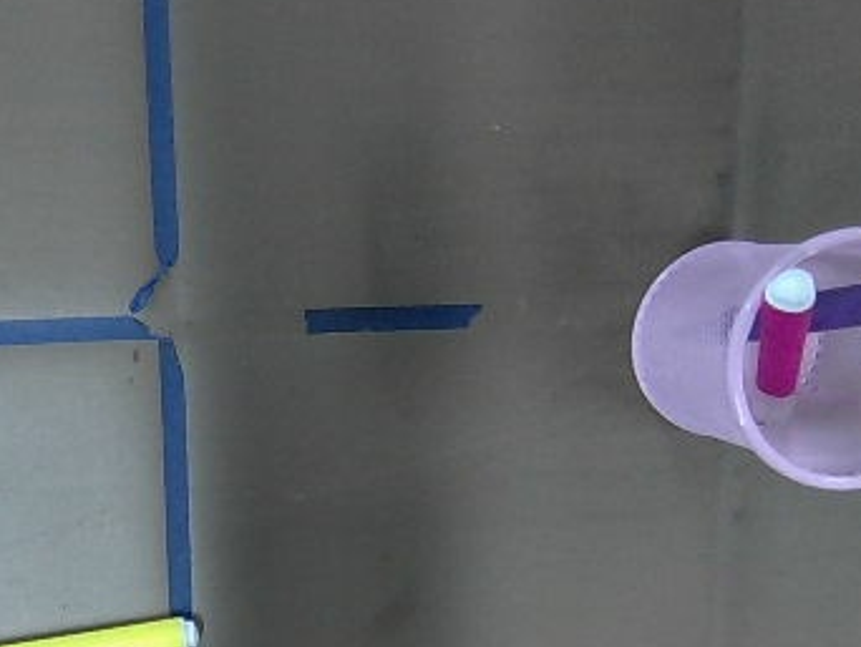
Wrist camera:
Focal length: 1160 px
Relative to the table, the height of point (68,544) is 0.0 inches.
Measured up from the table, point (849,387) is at 1.4 inches.
